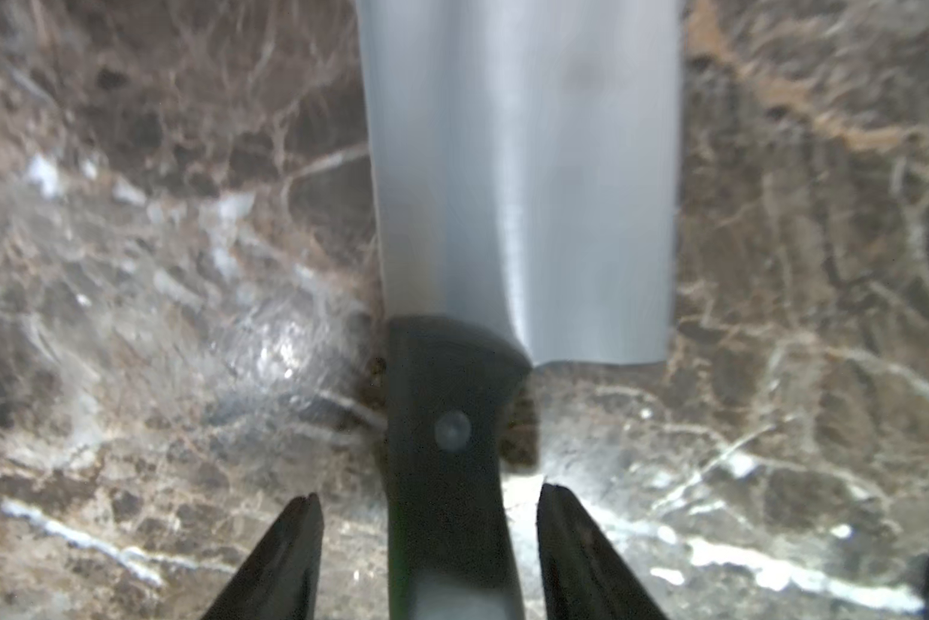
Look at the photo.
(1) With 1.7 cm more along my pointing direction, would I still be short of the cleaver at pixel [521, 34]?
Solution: yes
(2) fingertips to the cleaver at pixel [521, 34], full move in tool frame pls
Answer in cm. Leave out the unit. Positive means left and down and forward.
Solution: -2, -9, 3
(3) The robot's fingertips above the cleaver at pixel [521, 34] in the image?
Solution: no
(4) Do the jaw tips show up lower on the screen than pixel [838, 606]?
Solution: no
